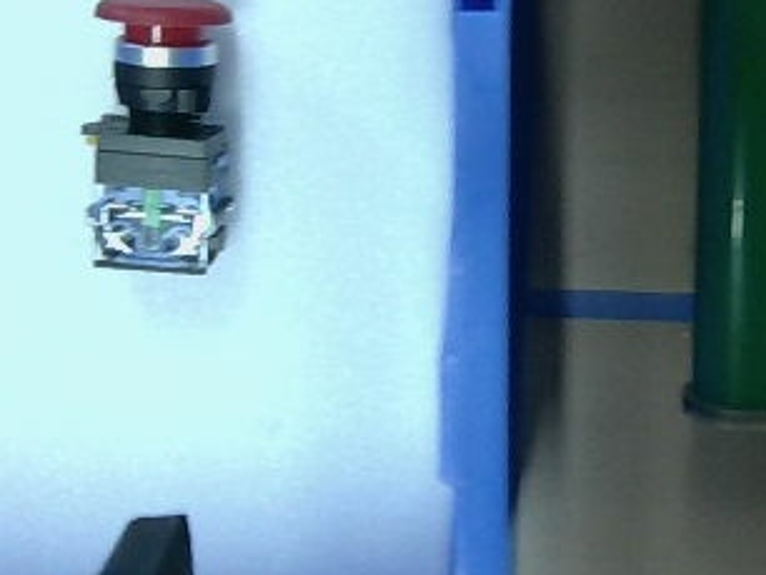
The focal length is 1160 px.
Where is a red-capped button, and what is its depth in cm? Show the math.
Position in the image: (156, 18)
Edge pixels: (116, 21), (229, 21)
Size in the image = 229 − 116 = 113 px
Physical size ≈ 3.1 cm
Depth = focal length × physical size / size in the image = 1160 × 3.1 / 113 = 31.8 cm
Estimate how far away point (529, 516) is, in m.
0.401
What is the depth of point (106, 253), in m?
0.334
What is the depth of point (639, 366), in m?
0.395
